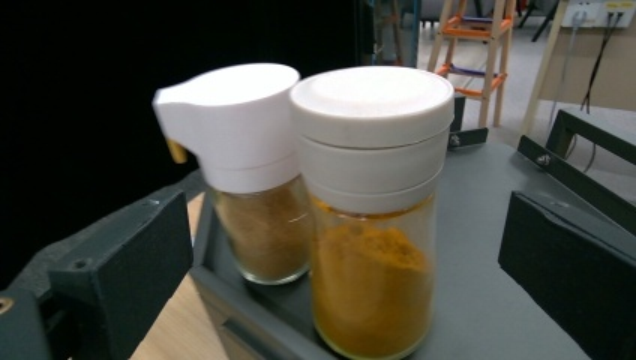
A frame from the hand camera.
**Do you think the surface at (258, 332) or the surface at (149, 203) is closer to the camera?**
the surface at (149, 203)

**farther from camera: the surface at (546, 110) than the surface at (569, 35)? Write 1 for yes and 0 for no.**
1

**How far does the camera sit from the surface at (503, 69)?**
2.03 metres

